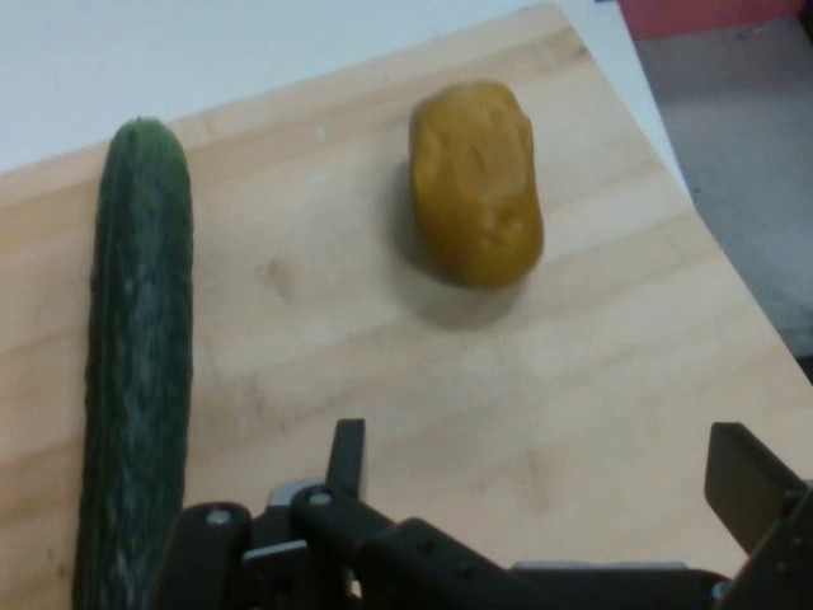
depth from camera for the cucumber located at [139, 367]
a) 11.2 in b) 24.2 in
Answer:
a)
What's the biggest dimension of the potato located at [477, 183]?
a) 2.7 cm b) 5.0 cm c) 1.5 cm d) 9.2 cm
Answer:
d)
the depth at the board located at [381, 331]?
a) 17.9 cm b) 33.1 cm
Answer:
b)
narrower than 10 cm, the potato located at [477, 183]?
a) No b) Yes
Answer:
b)
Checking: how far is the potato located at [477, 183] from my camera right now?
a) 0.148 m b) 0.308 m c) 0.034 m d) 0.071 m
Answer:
b)
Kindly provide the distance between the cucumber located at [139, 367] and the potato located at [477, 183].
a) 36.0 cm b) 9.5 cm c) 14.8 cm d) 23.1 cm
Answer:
c)
